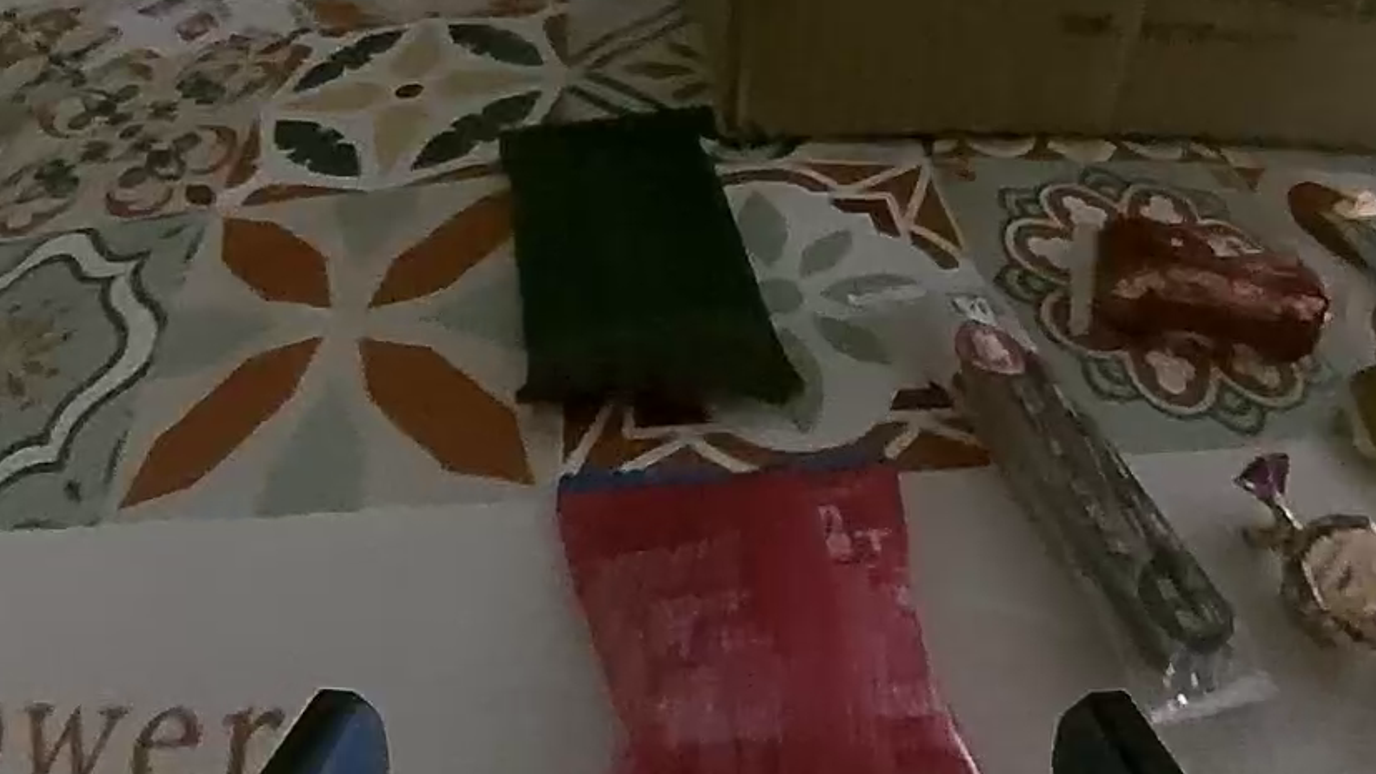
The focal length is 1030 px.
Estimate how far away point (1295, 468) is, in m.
0.180
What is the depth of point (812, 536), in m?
0.151
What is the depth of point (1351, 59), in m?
0.231
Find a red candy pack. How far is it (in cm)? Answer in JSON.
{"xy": [1200, 287], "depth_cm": 18.9}
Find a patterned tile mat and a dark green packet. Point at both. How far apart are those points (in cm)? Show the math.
Patterned tile mat: at (69, 303), depth ≈ 21.0 cm
Dark green packet: at (634, 270), depth ≈ 20.4 cm
Offset in the image plane ≈ 14.0 cm
Depth offset = 21.0 − 20.4 = 0.6 cm
Total distance = √(offset in the image plane² + depth offset²) = √(14.0² + 0.6²) = 14.0 cm
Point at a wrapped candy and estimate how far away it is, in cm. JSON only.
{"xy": [1350, 578], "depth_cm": 14.6}
